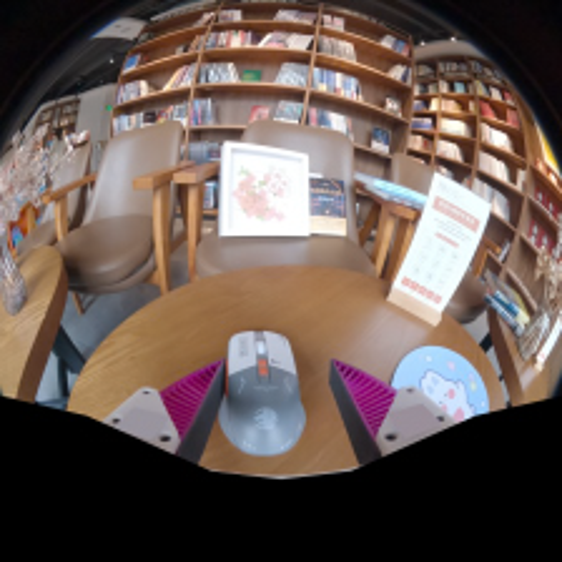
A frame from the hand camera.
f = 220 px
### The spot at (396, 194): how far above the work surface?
Its height is 123 mm.

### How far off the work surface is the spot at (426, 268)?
It's 75 mm up.

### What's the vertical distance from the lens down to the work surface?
The camera is at 196 mm.

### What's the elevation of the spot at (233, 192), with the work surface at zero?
Its height is 28 mm.

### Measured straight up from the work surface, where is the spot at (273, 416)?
Its height is 54 mm.

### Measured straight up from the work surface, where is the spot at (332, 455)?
Its height is 0 mm.

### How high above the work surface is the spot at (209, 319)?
Its height is 0 mm.

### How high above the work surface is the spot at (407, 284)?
Its height is 35 mm.

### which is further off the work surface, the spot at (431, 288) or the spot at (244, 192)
The spot at (431, 288) is higher.

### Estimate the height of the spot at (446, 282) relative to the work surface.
Its height is 72 mm.

